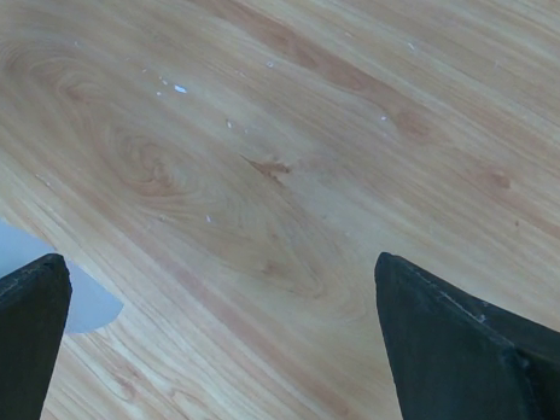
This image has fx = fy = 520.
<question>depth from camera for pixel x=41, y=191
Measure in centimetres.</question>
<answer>30.5</answer>
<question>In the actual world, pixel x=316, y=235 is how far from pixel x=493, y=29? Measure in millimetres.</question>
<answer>136</answer>
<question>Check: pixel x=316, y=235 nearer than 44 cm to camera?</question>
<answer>Yep</answer>
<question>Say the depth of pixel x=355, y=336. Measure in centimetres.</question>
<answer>26.3</answer>
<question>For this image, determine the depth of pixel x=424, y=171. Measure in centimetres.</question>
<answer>26.7</answer>
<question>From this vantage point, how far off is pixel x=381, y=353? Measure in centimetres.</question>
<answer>26.0</answer>
